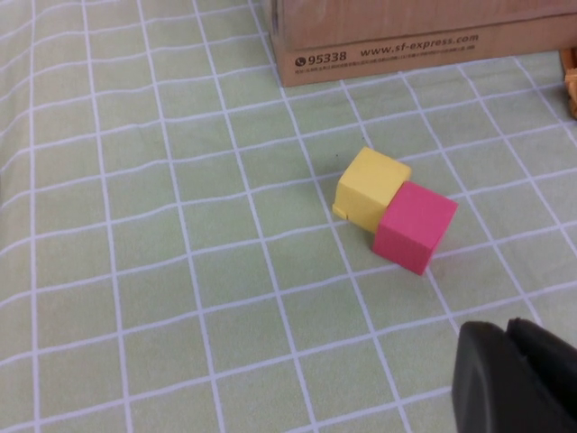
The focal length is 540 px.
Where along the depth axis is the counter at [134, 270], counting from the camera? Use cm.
35.1 centimeters.
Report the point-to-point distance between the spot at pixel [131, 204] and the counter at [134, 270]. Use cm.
5.3 centimeters.
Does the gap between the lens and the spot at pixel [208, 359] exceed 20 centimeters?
Yes.
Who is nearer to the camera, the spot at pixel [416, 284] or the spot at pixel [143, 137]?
The spot at pixel [416, 284].
